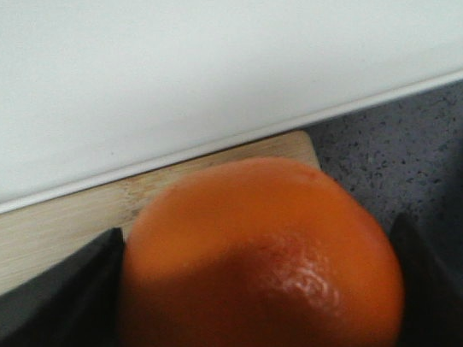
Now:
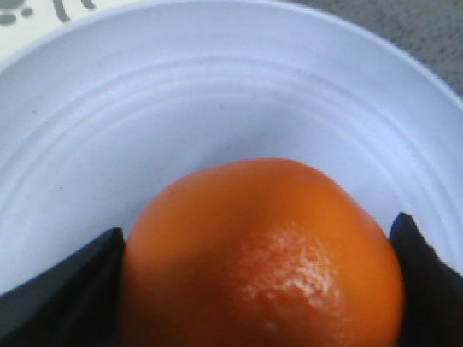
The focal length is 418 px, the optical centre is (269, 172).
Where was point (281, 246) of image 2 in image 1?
moved
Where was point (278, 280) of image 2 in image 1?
moved
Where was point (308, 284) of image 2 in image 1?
moved
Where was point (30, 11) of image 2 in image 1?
out of view
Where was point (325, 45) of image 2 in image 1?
out of view
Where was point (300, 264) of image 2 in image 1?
moved
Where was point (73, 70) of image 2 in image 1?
out of view
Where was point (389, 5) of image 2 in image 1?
out of view
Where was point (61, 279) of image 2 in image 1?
on the gripper
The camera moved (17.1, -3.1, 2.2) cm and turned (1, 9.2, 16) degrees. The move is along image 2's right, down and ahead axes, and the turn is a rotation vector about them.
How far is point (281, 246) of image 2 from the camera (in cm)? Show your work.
Match in image 1: it moved, so can't triangulate
Depth by eye ≈ 8.3 cm
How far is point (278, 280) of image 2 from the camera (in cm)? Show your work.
Match in image 1: it moved, so can't triangulate
Depth by eye ≈ 8.0 cm
